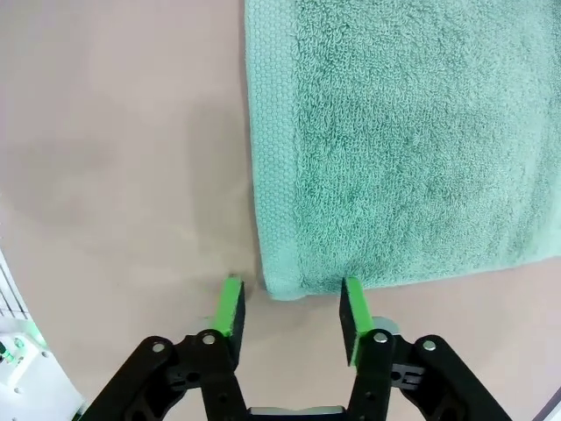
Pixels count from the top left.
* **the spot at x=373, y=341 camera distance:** 9.8 centimeters.
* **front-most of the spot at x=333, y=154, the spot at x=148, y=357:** The spot at x=148, y=357.
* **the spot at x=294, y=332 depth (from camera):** 16.9 centimeters.
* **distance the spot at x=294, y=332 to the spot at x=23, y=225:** 16.4 centimeters.
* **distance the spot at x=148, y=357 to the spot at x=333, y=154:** 10.3 centimeters.
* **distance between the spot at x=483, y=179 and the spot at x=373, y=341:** 10.1 centimeters.
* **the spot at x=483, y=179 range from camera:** 13.7 centimeters.
